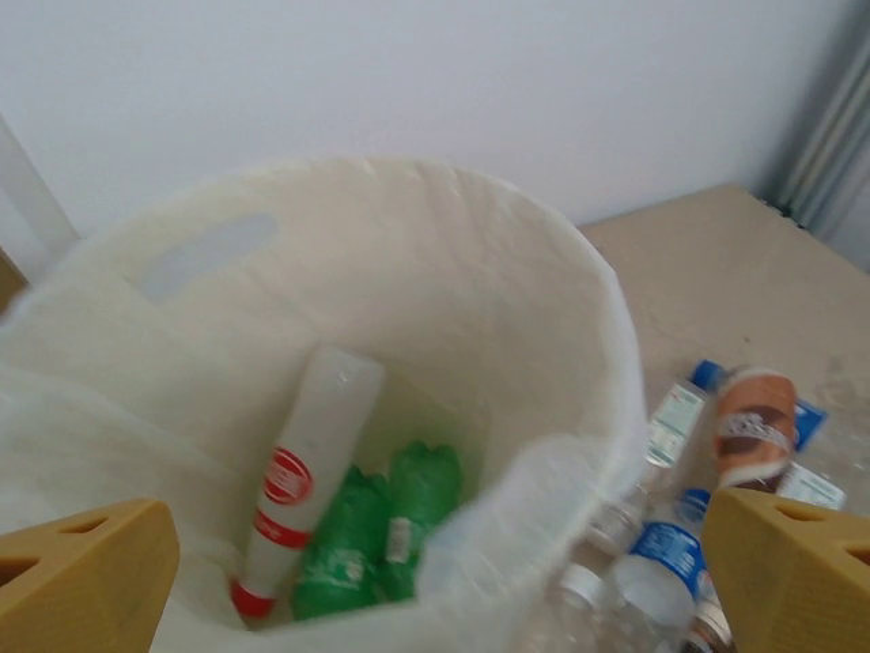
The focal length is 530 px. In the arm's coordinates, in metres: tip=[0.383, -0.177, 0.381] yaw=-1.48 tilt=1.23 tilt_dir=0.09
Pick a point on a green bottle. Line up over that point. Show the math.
Green bottle: at (343, 557)
Going straight down, the gripper lands at: (434, 621)
Error right in the image ≈ -0.066 m
Error up in the image ≈ 0.106 m
Image right, in the arm's axes = (cos(yaw), sin(yaw)) = (cos(-1.48), sin(-1.48)) = (0.091, -0.996)
Image up, in the arm's axes = (-sin(yaw), cos(yaw)) = (0.996, 0.091)
Move = error right · image right + error up · image up = -0.066 · (0.091, -0.996) + 0.106 · (0.996, 0.091) = (0.100, 0.075) m
Goal = tip + move = (0.383, -0.177) + (0.100, 0.075) = (0.483, -0.102) m
Length of the move = √(0.100² + 0.075²) = 0.125 m
Lined up before moving (within 0.02 m)? 0.125 ≥ 0.02, so no
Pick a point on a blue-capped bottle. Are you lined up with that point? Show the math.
Blue-capped bottle: at (650, 585)
Going straight down, the gripper lands at: (434, 621)
Error right in the image ≈ 0.150 m
Error up in the image ≈ 0.086 m
Image right, in the arm's axes = (cos(yaw), sin(yaw)) = (cos(-1.48), sin(-1.48)) = (0.091, -0.996)
Image up, in the arm's axes = (-sin(yaw), cos(yaw)) = (0.996, 0.091)
Move = error right · image right + error up · image up = 0.150 · (0.091, -0.996) + 0.086 · (0.996, 0.091) = (0.099, -0.142) m
Goal = tip + move = (0.383, -0.177) + (0.099, -0.142) = (0.482, -0.319) m
Length of the move = √(0.099² + (-0.142)²) = 0.173 m
Lined up (within 0.02 m)? 0.173 ≥ 0.02, so no
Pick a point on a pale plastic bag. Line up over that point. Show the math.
Pale plastic bag: at (152, 359)
Going straight down, the gripper lands at: (434, 621)
Error right in the image ≈ -0.159 m
Error up in the image ≈ 0.153 m
Image right, in the arm's axes = (cos(yaw), sin(yaw)) = (cos(-1.48), sin(-1.48)) = (0.091, -0.996)
Image up, in the arm's axes = (-sin(yaw), cos(yaw)) = (0.996, 0.091)
Move = error right · image right + error up · image up = -0.159 · (0.091, -0.996) + 0.153 · (0.996, 0.091) = (0.138, 0.172) m
Goal = tip + move = (0.383, -0.177) + (0.138, 0.172) = (0.521, -0.005) m
Length of the move = √(0.138² + 0.172²) = 0.221 m
Lined up before moving (within 0.02 m)? 0.221 ≥ 0.02, so no
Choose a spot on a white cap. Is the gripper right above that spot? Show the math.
White cap: at (581, 581)
Going straight down, the gripper lands at: (434, 621)
Error right in the image ≈ 0.108 m
Error up in the image ≈ 0.096 m
Image right, in the arm's axes = (cos(yaw), sin(yaw)) = (cos(-1.48), sin(-1.48)) = (0.091, -0.996)
Image up, in the arm's axes = (-sin(yaw), cos(yaw)) = (0.996, 0.091)
Move = error right · image right + error up · image up = 0.108 · (0.091, -0.996) + 0.096 · (0.996, 0.091) = (0.105, -0.099) m
Goal = tip + move = (0.383, -0.177) + (0.105, -0.099) = (0.488, -0.276) m
Length of the move = √(0.105² + (-0.099)²) = 0.144 m
Lined up (within 0.02 m)? 0.144 ≥ 0.02, so no
